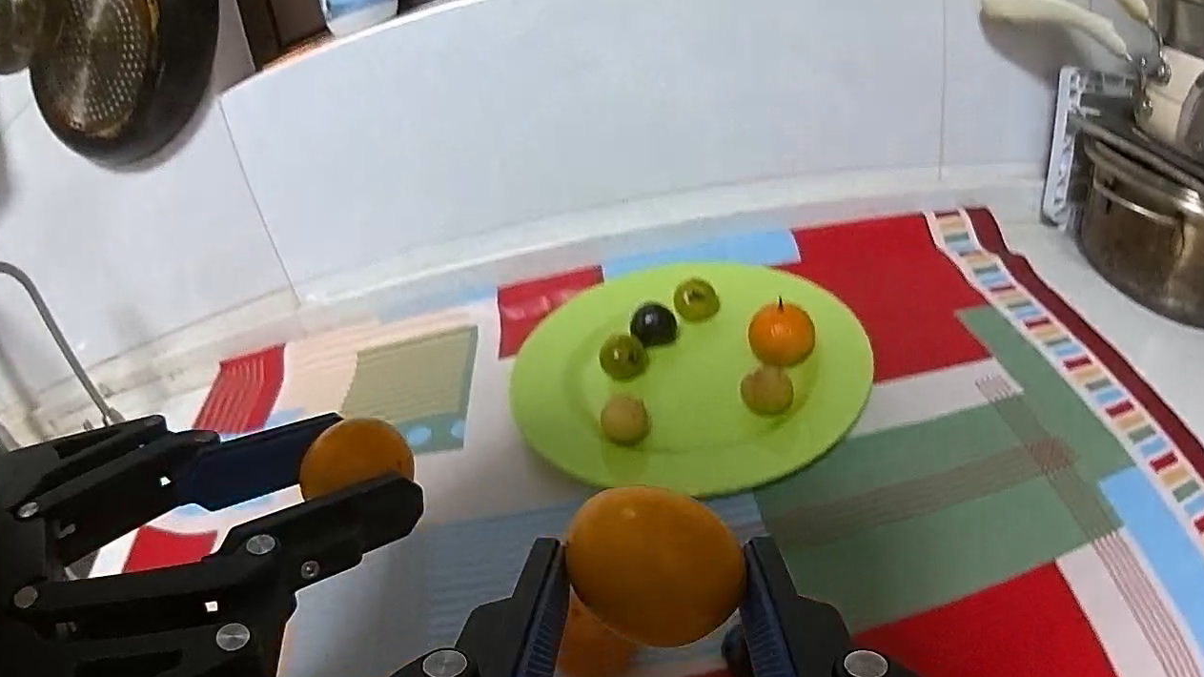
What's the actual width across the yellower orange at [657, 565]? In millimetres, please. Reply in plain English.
From the image, the width of the yellower orange at [657, 565] is estimated at 37mm.
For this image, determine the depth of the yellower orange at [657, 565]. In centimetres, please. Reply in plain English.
The distance between the lens and the yellower orange at [657, 565] is 10.6cm.
